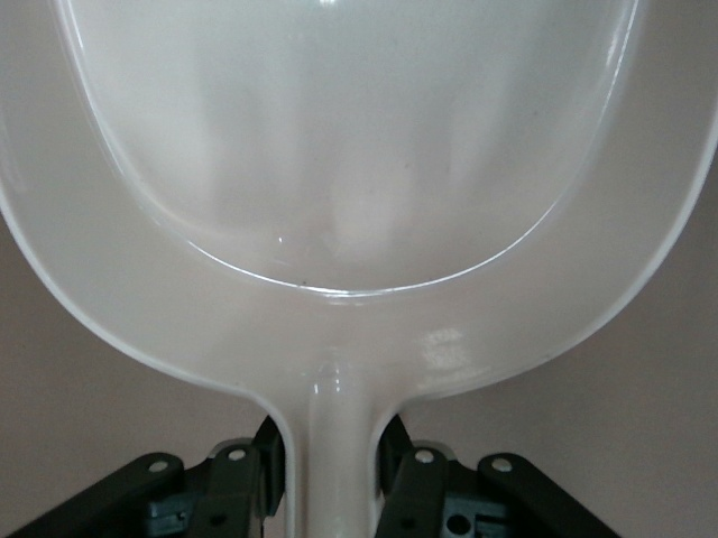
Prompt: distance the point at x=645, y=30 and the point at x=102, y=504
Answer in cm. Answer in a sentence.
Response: It comes to 20.8 cm.

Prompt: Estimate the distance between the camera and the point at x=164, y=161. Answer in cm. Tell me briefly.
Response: 17.1 cm or so.

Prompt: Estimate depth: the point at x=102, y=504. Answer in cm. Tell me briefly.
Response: About 9.4 cm.

